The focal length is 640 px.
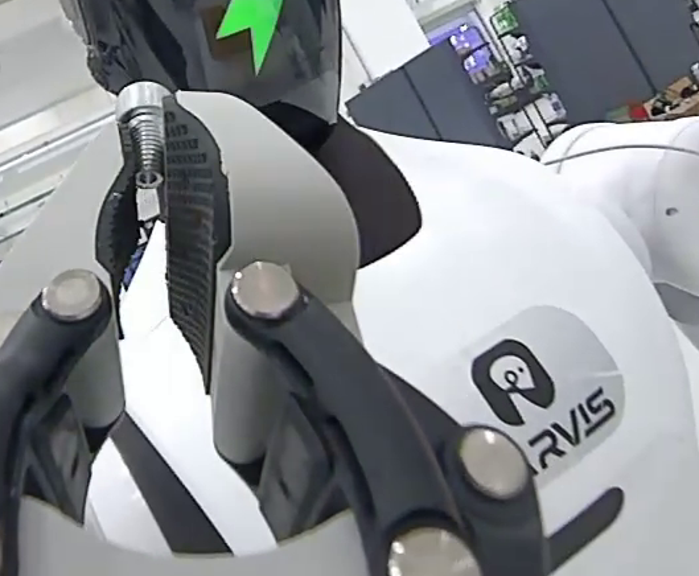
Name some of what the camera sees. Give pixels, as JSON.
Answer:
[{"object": "small metal bolt", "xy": [140, 115]}]

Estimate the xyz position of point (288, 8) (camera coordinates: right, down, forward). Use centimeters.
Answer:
(-3.2, -14.1, 30.9)

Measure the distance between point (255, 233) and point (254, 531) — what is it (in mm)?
230

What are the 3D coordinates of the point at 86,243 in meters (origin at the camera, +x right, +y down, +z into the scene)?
(-0.041, -0.005, 0.093)

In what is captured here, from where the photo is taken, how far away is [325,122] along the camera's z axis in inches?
14.89

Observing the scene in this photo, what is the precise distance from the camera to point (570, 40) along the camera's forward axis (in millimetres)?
3868

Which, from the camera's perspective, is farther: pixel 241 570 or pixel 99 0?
pixel 99 0

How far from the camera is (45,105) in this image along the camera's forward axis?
575.7 centimetres

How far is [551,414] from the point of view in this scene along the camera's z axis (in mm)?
303

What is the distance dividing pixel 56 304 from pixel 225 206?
0.099ft

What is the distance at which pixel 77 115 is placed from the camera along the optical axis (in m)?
5.894

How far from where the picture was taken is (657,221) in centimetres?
43.1

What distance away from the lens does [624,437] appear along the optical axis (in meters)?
0.316

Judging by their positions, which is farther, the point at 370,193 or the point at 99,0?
the point at 370,193

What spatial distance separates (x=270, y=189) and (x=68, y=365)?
0.133ft

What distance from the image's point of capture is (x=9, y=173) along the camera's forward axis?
580.0 centimetres

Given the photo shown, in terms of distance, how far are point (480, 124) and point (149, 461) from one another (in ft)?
12.626
